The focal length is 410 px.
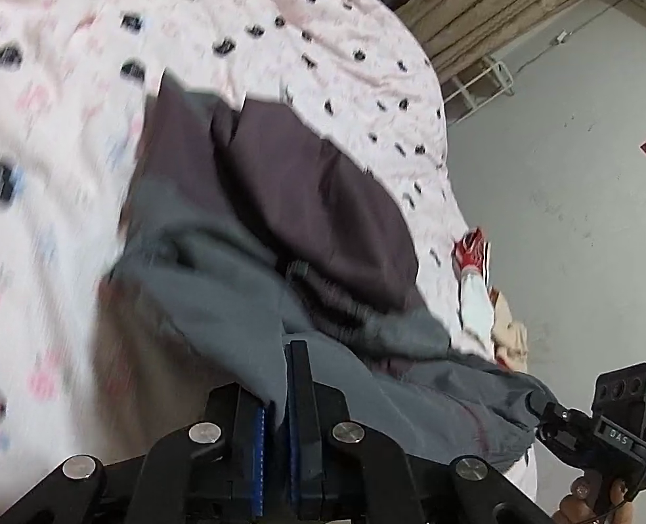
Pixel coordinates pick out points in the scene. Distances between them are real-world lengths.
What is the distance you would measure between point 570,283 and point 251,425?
1688 mm

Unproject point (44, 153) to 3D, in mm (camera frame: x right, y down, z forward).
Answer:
(-151, -60, 177)

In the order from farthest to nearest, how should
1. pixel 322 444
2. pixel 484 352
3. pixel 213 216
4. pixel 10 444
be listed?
1. pixel 484 352
2. pixel 213 216
3. pixel 10 444
4. pixel 322 444

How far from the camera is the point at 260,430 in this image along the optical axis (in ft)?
0.288

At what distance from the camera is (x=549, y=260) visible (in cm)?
152.9

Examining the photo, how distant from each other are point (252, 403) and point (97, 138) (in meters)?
0.198

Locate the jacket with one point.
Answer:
[241, 286]

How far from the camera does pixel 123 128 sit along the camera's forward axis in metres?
0.236

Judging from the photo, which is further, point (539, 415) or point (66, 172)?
point (539, 415)

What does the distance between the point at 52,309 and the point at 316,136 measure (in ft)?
0.929

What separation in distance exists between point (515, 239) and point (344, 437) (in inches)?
72.15

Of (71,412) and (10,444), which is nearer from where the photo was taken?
(10,444)

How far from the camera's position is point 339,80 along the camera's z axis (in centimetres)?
72.3

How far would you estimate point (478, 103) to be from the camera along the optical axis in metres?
2.079

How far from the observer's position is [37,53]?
0.660 feet

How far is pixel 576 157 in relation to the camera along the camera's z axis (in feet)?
5.171

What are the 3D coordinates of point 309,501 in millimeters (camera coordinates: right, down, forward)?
(-1, 46, 68)

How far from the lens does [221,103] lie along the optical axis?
315mm
